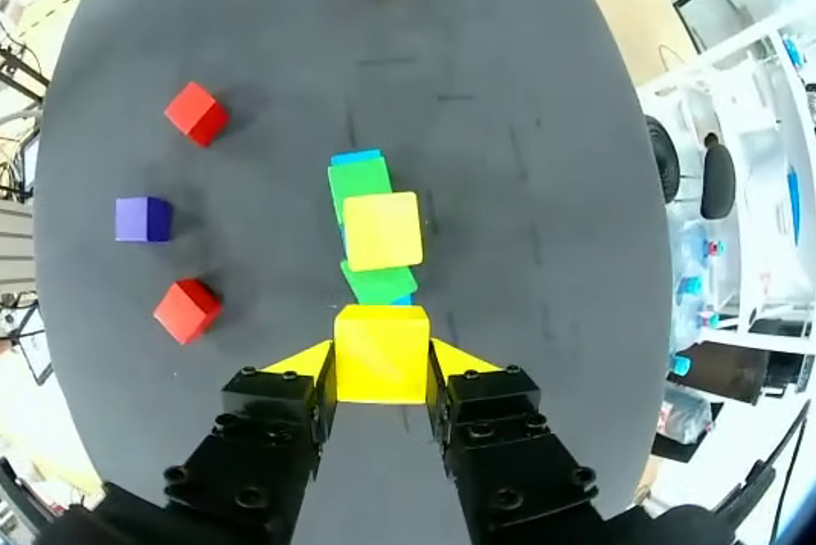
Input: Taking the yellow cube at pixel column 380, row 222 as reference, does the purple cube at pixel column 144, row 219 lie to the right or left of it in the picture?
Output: left
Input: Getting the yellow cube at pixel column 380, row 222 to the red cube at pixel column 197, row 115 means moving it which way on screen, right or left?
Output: left
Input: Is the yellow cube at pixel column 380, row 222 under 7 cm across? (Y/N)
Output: Y
